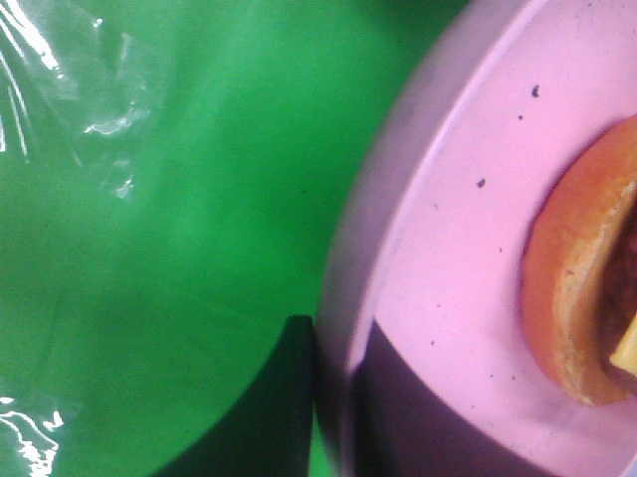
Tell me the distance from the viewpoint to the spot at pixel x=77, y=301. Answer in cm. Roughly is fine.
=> approximately 20 centimeters
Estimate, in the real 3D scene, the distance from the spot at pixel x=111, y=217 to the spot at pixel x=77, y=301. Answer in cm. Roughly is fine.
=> approximately 4 centimeters
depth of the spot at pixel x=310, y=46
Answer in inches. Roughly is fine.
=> approximately 9 inches
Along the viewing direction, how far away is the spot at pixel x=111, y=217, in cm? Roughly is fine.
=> approximately 20 centimeters
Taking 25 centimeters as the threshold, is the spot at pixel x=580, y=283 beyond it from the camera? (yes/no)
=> no
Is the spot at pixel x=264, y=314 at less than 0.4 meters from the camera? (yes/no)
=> yes
